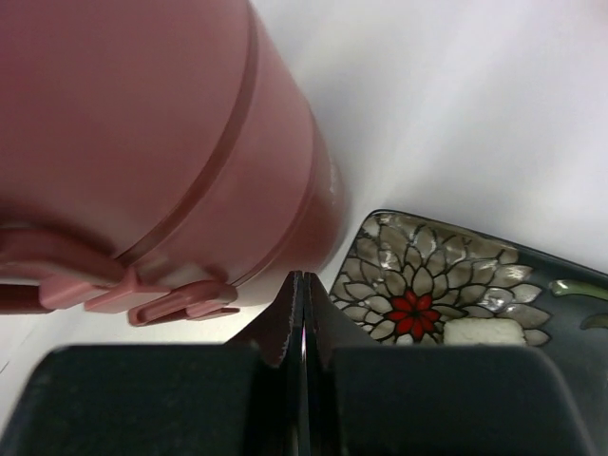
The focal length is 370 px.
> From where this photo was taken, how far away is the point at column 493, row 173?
~24.0 centimeters
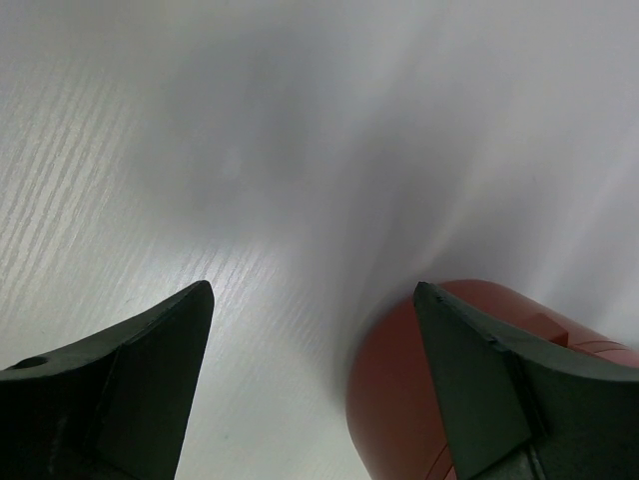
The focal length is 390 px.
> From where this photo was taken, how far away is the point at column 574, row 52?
~23.0 centimeters
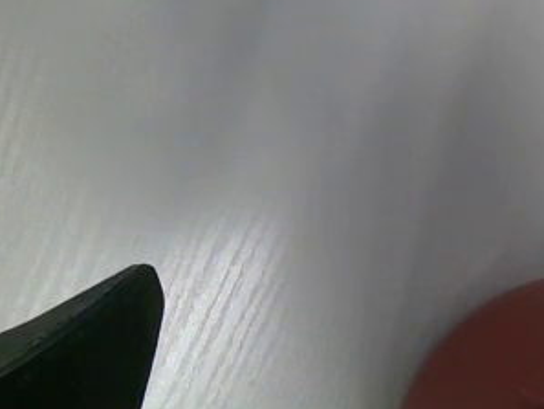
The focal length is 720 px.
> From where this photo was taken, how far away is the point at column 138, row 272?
~14.8 centimeters
